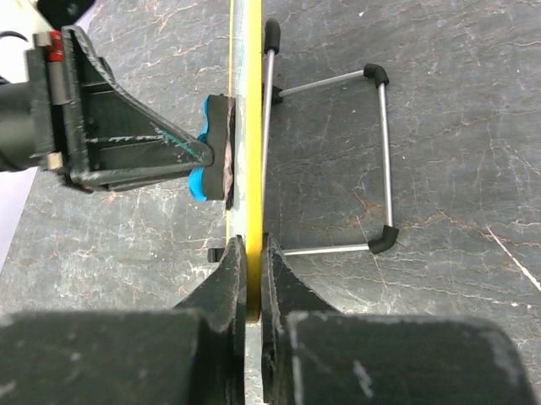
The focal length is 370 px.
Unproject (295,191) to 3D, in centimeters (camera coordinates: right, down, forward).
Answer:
(2.2, -1.0, 33.0)

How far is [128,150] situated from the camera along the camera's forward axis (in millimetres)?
238

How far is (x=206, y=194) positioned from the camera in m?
0.250

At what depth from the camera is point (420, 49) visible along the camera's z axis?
29.6cm

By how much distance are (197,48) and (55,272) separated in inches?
15.12

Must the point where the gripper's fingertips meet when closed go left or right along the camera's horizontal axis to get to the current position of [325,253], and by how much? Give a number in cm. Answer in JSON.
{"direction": "right", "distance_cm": 5.1}

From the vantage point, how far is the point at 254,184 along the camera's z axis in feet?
0.421

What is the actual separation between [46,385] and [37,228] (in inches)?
26.63

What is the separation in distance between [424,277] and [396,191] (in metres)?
0.066

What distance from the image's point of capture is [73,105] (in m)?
0.220

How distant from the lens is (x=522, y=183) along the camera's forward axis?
23.6cm

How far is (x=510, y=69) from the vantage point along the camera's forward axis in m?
0.256

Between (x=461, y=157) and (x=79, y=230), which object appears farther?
(x=79, y=230)

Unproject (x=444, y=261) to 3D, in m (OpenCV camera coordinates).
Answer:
(0.118, 0.041, 0.251)

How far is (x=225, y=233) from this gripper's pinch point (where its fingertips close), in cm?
21.9

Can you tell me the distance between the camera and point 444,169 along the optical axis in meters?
0.265

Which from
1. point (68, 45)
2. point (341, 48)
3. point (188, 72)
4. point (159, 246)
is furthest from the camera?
point (188, 72)

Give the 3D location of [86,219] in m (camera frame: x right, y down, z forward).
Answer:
(-0.264, 0.025, 0.515)

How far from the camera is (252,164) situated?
0.429 ft

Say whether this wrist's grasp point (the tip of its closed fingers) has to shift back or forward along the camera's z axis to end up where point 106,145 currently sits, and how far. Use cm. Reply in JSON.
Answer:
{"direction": "forward", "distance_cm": 8.3}

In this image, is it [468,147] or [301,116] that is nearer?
[468,147]

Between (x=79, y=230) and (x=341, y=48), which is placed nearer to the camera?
(x=341, y=48)

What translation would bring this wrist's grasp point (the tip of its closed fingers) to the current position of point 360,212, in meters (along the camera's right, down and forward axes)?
(0.077, -0.010, 0.142)

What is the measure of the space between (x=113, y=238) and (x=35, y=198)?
26.4 cm

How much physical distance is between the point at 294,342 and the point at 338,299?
0.864ft

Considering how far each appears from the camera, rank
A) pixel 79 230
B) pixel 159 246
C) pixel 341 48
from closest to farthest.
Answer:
pixel 341 48, pixel 159 246, pixel 79 230

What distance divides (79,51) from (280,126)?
0.606ft
